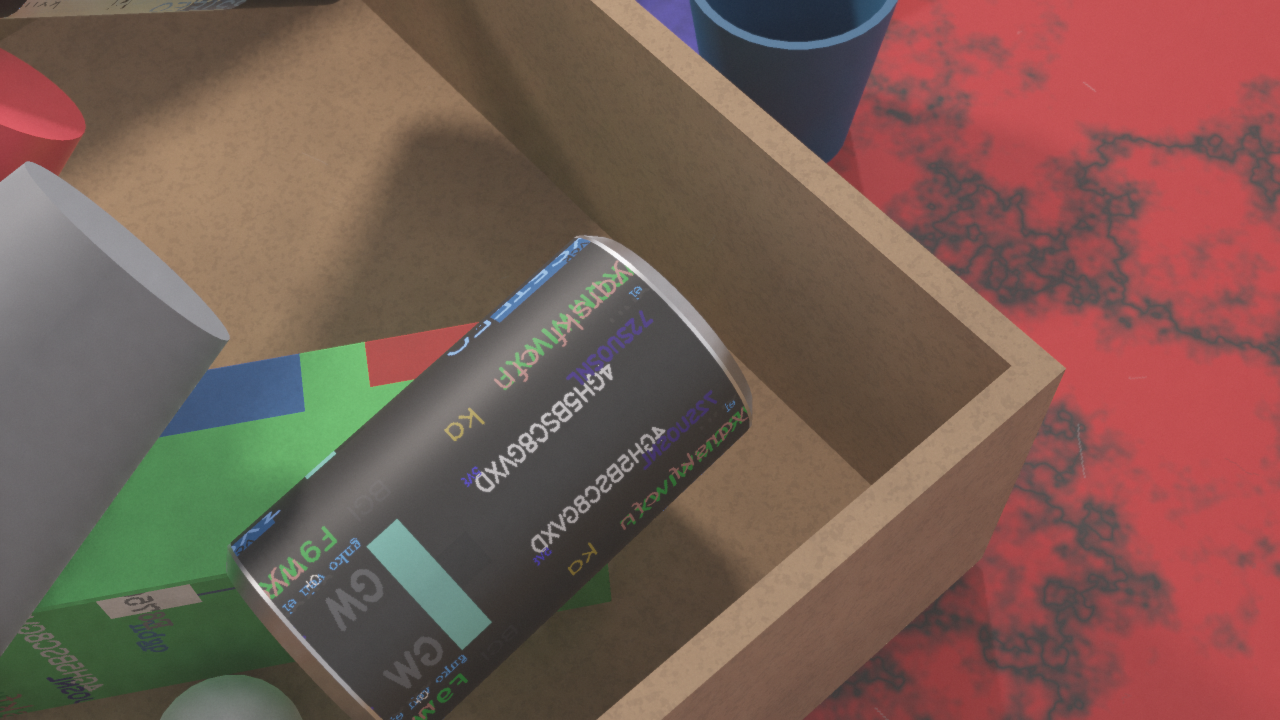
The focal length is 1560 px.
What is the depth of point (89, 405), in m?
0.34
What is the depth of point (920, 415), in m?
0.44
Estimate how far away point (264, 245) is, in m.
0.54
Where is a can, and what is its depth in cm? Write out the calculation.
Pixel: (493, 485)
Edge pixels: (299, 664), (696, 311)
Size in the image = √((696 − 299)² + (664 − 311)²) = 531 px
True size ≈ 12.1 cm
Distance from the camera = focal length × true size / size in the image = 1560 × 12.1 / 531 = 35.5 cm
